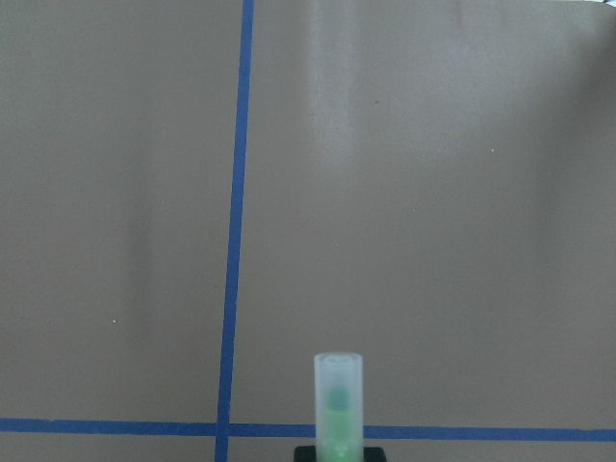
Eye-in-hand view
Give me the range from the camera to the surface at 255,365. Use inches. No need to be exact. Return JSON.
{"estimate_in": 14}
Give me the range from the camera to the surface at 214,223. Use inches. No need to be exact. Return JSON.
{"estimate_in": 15}
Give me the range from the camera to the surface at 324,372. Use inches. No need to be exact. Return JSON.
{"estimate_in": 6}
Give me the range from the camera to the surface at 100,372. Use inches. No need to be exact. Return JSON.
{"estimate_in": 14}
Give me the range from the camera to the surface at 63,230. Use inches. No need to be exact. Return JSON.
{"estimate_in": 15}
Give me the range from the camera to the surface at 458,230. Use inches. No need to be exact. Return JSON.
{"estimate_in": 16}
